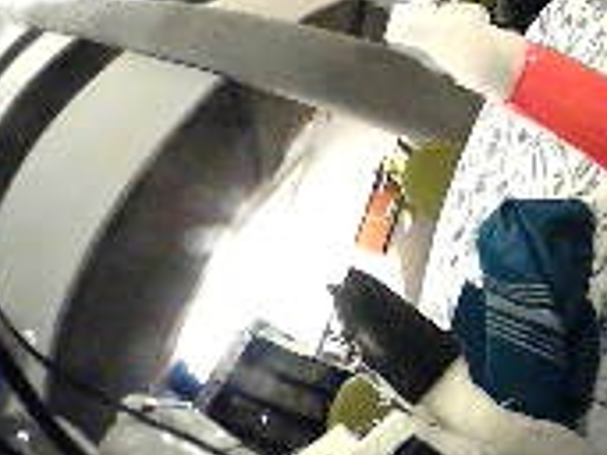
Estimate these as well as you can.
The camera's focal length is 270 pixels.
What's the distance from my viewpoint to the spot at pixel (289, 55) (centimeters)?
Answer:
181.7
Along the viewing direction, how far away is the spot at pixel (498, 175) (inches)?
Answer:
18.9
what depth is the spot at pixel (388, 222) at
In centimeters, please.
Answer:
535.1
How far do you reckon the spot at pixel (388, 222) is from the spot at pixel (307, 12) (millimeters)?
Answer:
4106
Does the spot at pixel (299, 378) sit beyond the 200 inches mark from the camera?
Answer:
Nope.
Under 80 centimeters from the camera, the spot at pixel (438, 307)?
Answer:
Yep.
